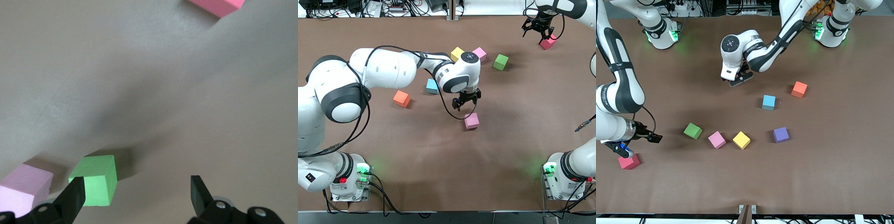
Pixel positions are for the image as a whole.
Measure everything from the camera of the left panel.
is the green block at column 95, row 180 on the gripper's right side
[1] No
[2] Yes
[1] No
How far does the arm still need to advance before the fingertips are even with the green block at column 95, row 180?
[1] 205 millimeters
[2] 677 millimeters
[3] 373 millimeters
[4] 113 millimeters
[4] 113 millimeters
